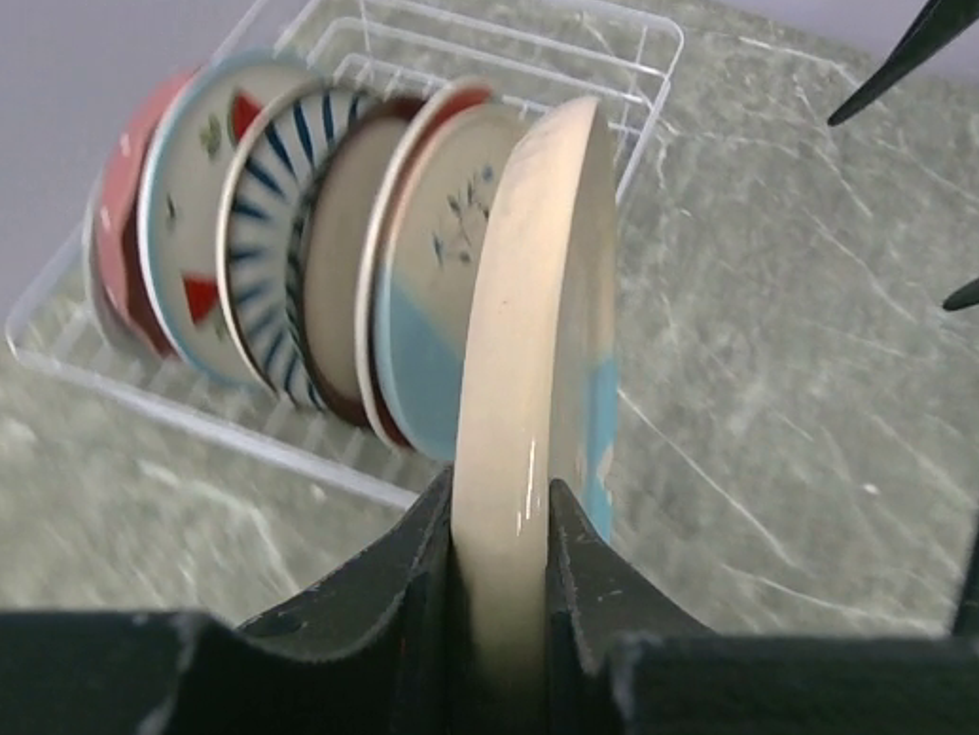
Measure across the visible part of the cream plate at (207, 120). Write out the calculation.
True span ≈ 17.6 cm
Opposite edges: (183, 356), (246, 54)
Span in pixels = sqrt((246 - 183)^2 + (356 - 54)^2) = 309 px
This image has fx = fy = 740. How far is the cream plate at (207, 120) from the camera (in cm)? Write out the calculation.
Depth = focal length * true span / span in pixels = 740 * 17.6 / 309 = 42.1 cm
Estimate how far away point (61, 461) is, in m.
0.513
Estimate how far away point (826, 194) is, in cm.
62.5
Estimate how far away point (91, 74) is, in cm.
54.7
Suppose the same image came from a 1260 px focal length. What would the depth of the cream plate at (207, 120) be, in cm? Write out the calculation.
Depth = focal length * true span / span in pixels = 1260 * 17.6 / 309 = 71.8 cm
